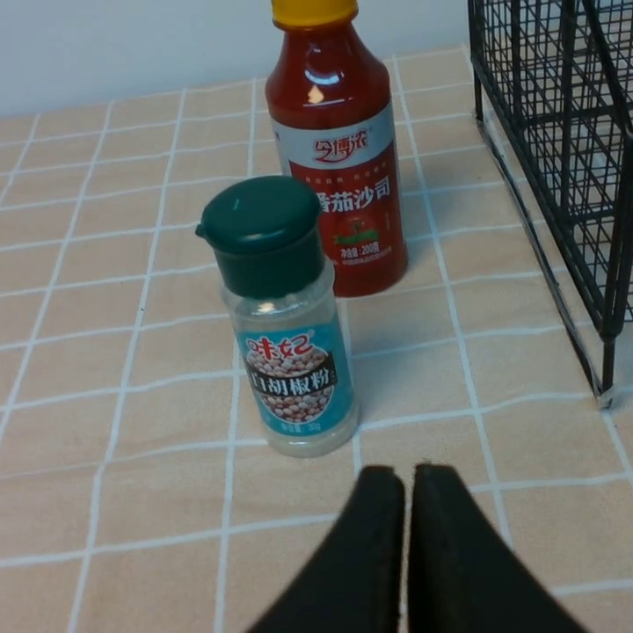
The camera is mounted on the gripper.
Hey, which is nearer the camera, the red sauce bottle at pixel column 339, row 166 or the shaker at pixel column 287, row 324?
The shaker.
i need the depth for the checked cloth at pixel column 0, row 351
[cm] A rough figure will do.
36 cm.
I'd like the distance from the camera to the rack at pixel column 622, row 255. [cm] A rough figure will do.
24 cm.
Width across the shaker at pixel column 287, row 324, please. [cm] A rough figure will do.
3 cm.
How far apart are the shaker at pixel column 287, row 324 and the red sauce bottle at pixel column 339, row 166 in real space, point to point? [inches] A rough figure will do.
4 in.
